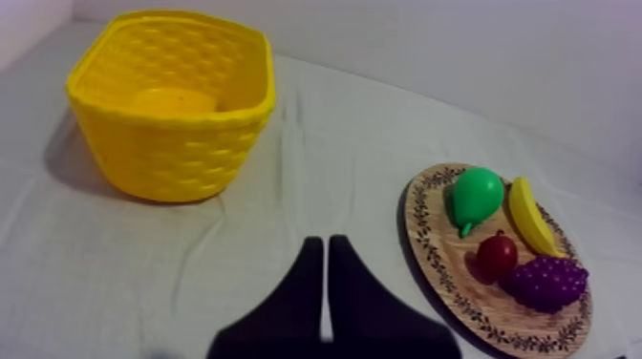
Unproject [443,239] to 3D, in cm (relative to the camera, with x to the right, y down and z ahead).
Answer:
(14.7, 6.8, 42.2)

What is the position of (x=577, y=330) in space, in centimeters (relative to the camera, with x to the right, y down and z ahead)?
(32.8, 18.9, 35.8)

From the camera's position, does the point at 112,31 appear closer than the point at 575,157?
Yes

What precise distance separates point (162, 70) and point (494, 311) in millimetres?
501

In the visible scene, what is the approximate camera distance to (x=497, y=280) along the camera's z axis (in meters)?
0.394

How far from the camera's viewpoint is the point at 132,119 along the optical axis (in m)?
0.249

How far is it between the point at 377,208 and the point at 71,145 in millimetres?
369

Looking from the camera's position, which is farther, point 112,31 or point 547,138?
point 547,138

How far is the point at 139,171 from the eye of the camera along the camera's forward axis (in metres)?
0.296

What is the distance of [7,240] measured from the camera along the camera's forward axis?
0.246 metres

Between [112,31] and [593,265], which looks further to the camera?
[593,265]

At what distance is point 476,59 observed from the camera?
68.3 cm

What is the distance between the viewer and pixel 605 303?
0.420 metres

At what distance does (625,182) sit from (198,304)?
1.230 m

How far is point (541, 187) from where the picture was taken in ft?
2.060

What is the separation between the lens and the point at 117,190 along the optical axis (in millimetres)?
334

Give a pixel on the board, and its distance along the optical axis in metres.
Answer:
[434, 258], 0.389 metres

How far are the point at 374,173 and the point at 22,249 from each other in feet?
1.375

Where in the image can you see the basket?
[172, 106]
